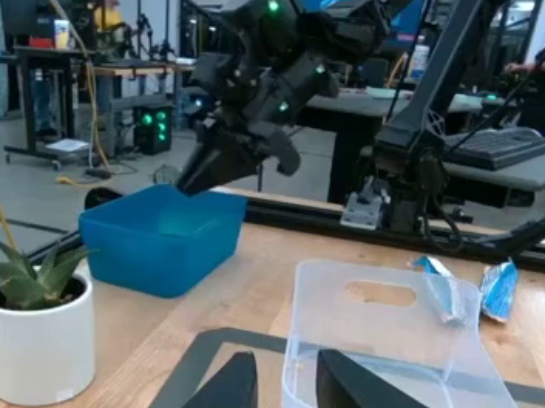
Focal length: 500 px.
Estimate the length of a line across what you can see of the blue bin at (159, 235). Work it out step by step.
True size ≈ 18.0 cm
Edges: (80, 229), (233, 250)
Apparent size = √((233 − 80)² + (250 − 229)²) = 154 px
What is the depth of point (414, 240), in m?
0.688
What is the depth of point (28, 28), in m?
3.399
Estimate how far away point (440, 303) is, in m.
0.399
